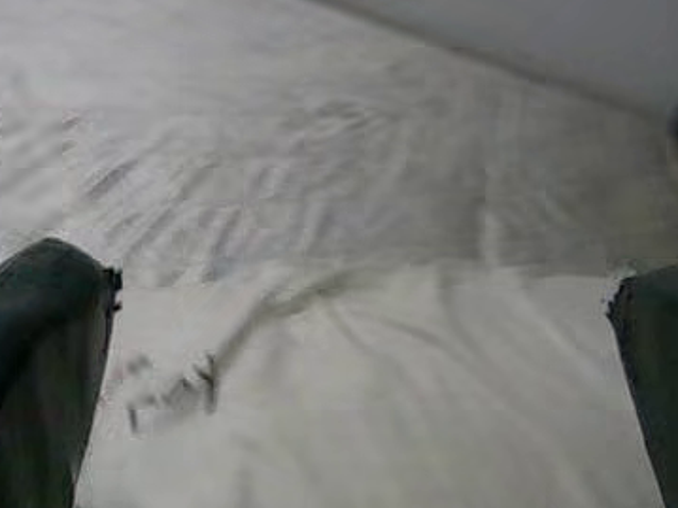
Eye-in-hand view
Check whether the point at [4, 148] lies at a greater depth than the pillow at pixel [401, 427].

Yes

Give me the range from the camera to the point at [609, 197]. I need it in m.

Around 1.09 meters

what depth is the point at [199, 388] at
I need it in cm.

Around 41 centimeters

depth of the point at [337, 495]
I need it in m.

Around 0.36 meters

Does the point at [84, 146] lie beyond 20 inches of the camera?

Yes

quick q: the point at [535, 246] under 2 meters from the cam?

Yes

